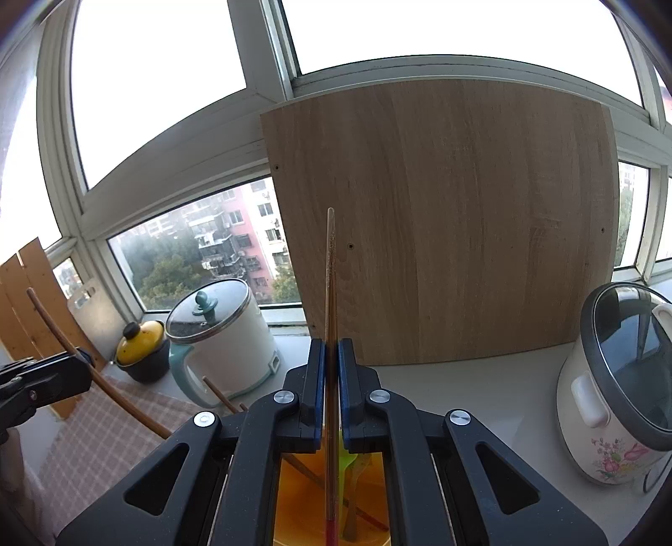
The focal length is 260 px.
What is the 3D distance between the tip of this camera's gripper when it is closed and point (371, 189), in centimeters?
23.2

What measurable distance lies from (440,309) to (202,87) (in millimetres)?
540

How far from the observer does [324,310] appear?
388mm

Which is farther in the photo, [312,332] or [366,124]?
[312,332]

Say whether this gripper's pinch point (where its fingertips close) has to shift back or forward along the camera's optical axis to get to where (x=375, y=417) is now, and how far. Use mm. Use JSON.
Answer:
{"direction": "back", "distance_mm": 57}

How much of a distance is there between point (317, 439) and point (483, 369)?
382mm

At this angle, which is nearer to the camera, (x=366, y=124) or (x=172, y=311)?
(x=366, y=124)

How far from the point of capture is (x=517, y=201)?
10.19 inches

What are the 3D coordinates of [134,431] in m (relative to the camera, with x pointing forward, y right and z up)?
(0.336, -0.396, -0.304)

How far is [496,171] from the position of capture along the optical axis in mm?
253

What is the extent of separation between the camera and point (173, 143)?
0.34 m

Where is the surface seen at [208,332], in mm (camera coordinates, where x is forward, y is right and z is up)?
(335, -175, -76)

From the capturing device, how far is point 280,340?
1.691 ft

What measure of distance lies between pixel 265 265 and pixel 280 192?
0.23 metres

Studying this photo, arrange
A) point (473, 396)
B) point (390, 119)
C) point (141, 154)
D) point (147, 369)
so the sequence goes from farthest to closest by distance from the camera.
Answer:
point (147, 369) → point (141, 154) → point (473, 396) → point (390, 119)

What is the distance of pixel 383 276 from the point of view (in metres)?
0.34

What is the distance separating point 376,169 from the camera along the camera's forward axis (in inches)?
11.42

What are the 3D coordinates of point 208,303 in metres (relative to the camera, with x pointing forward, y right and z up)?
(0.395, -0.204, -0.040)

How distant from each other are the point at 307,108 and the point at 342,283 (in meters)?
0.24

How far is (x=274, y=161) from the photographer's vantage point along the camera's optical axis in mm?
313

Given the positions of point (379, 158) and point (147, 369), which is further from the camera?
point (147, 369)

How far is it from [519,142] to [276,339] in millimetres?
549

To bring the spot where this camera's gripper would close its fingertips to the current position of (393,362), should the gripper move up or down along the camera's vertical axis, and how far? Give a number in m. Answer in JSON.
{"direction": "down", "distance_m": 0.100}

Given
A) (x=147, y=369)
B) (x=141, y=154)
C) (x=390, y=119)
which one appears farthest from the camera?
(x=147, y=369)

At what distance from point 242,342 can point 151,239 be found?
1.394ft

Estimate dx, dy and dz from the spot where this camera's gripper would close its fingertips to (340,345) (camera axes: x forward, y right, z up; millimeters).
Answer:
(-14, 3, 7)

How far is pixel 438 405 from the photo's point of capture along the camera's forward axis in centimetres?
31.6
